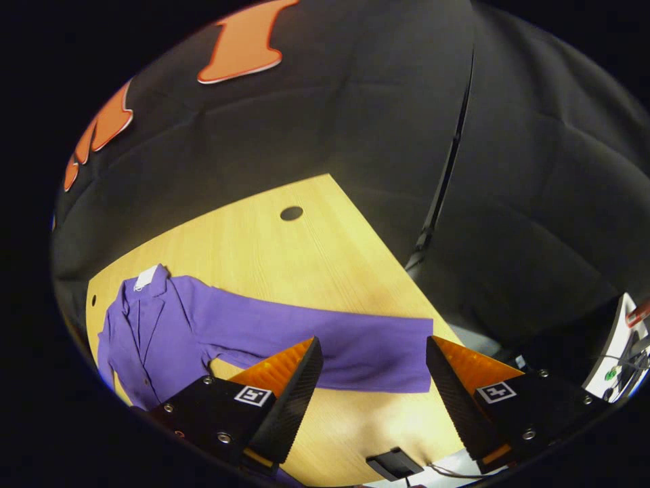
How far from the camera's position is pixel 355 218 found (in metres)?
0.451

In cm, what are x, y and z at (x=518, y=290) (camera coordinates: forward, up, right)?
(49.8, -17.7, 63.8)

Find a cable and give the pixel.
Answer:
[407, 482]

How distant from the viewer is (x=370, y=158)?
1.784ft

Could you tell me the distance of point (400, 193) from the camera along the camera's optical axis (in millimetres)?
649

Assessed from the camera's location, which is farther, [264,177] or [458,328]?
[458,328]

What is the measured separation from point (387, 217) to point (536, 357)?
0.836 meters

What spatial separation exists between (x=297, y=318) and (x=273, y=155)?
0.417 metres

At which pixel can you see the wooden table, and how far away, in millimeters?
(273, 251), 413 millimeters

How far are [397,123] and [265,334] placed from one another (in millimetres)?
578

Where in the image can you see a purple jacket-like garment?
(165, 325)

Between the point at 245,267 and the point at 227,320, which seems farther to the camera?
the point at 245,267

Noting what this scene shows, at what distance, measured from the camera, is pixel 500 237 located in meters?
0.509

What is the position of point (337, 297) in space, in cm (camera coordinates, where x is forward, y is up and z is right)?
(31.8, -9.1, 1.7)

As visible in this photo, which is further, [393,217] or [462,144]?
[393,217]

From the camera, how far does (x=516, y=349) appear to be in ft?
1.834

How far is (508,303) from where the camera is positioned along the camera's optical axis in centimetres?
55.9

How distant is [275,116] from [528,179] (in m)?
0.632

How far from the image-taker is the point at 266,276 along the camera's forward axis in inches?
14.50

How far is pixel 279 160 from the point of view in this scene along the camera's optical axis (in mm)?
506
